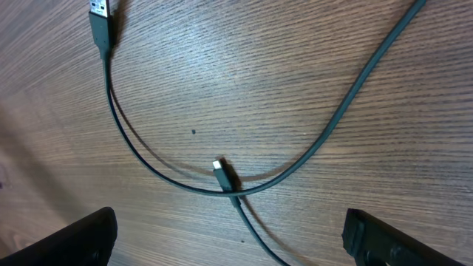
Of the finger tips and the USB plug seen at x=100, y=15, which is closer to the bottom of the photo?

The finger tips are closer to the bottom edge than the USB plug seen at x=100, y=15.

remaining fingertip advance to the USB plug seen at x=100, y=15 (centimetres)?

Approx. 11.3 centimetres.

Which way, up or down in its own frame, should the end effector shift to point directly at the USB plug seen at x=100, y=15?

It's up in the gripper's frame.

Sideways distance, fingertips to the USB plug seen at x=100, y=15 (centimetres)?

Should be 9.5 centimetres to the left.

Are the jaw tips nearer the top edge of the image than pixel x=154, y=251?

Yes.

